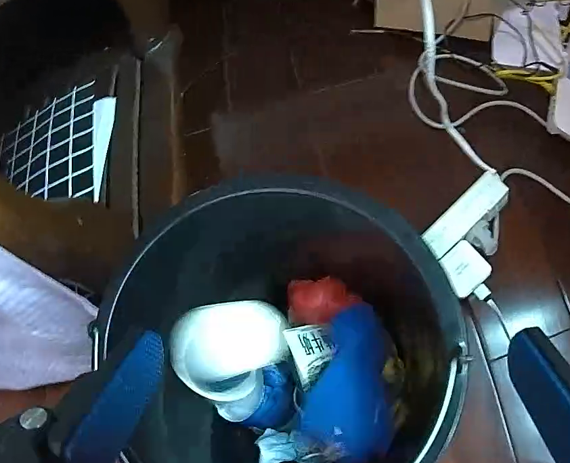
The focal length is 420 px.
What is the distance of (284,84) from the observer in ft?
2.13

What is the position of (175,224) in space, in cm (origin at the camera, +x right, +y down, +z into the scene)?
(-7.9, -0.5, 29.3)

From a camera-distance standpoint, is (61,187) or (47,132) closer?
(61,187)

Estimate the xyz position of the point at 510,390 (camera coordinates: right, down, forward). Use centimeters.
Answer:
(25.1, 18.7, 39.8)

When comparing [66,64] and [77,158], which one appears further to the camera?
[66,64]

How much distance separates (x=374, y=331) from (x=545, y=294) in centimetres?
25.4

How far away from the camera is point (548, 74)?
49.9 centimetres

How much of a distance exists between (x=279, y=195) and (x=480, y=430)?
34.7 cm

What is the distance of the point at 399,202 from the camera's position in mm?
525

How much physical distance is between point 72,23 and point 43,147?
0.26 metres

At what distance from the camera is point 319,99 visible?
621 mm

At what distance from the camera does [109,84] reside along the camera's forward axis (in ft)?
2.04

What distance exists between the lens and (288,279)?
16.69 inches

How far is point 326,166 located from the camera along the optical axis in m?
0.57

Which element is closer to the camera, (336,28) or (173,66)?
(173,66)

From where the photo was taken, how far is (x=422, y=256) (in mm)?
239

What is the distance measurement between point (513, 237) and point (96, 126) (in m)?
0.62

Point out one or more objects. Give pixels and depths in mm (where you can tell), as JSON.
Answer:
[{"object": "black round bin", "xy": [439, 285], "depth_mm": 231}, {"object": "power strip", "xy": [466, 216], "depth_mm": 423}, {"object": "blue paper cup", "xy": [273, 397]}, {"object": "blue knitted cloth", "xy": [354, 380]}]
